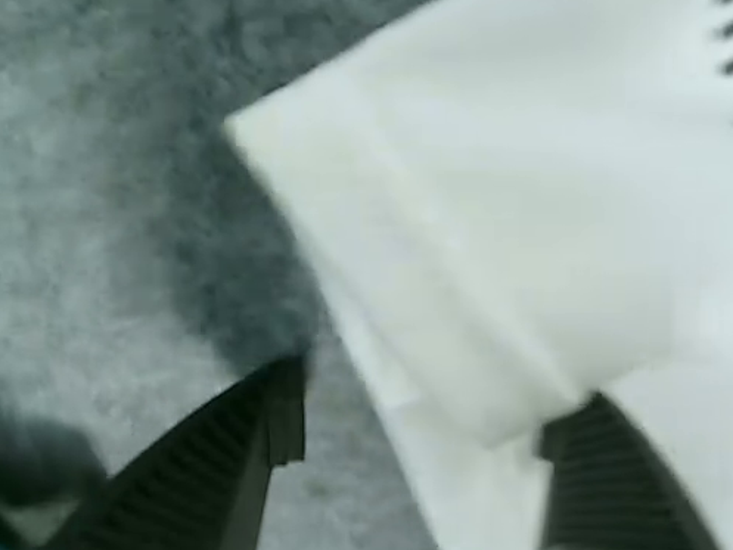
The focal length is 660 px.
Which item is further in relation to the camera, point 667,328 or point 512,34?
point 667,328

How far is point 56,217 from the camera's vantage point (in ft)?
0.341

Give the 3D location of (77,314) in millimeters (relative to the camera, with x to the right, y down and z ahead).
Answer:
(-49, 7, 112)

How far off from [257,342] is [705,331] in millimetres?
78

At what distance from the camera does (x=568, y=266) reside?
0.372ft

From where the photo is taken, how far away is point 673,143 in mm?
103

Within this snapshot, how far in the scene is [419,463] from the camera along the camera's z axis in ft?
0.428

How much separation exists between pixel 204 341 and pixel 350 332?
1.01 inches

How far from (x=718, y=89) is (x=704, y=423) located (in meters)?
0.062

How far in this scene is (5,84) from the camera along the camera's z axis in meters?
0.094

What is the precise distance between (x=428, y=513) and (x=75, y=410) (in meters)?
0.072

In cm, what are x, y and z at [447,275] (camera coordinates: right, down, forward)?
(1.4, 0.0, 11.2)

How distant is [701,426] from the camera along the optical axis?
12.8cm

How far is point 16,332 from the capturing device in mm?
113

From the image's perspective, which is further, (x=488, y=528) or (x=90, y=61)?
(x=488, y=528)

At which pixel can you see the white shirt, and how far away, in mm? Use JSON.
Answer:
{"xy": [536, 204], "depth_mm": 108}

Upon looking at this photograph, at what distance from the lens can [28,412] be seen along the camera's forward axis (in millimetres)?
120

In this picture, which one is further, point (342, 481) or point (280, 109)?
point (342, 481)
